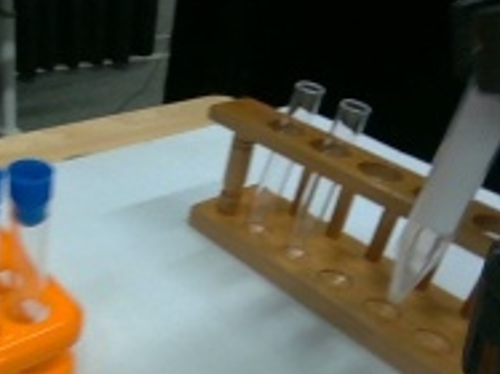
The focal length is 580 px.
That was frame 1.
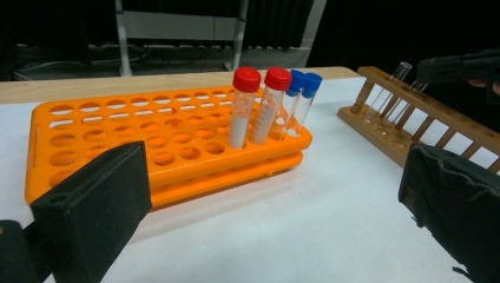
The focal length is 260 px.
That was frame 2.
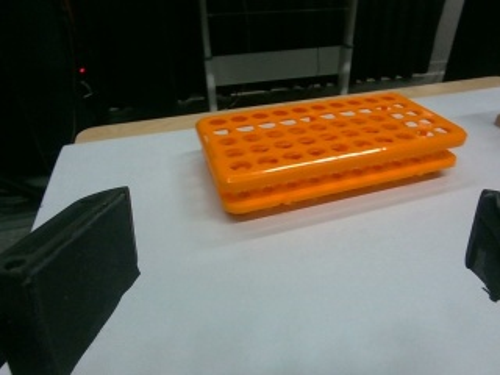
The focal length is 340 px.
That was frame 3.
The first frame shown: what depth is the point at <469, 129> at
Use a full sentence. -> The point at <469, 129> is at a depth of 19.3 cm.
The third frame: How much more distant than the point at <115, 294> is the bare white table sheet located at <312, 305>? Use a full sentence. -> The depth of the bare white table sheet located at <312, 305> exceeds that of the point at <115, 294> by 14.1 cm.
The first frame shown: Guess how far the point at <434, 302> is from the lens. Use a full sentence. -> The z-distance from the camera to the point at <434, 302> is 34.6 cm.
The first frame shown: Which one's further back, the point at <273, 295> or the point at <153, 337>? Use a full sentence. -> When the point at <273, 295> and the point at <153, 337> are compared by camera distance, the farther is the point at <273, 295>.
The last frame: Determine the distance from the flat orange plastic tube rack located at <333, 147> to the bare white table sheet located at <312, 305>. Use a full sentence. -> The actual distance between the flat orange plastic tube rack located at <333, 147> and the bare white table sheet located at <312, 305> is close to 14.1 cm.
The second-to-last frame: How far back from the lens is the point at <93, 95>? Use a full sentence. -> The range from the camera to the point at <93, 95> is 36.8 cm.
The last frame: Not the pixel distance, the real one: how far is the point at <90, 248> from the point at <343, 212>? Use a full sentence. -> Going straight from the point at <90, 248> to the point at <343, 212> covers 25.3 cm.
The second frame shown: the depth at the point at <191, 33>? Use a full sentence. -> The distance between the camera and the point at <191, 33> comes out to 165.1 cm.
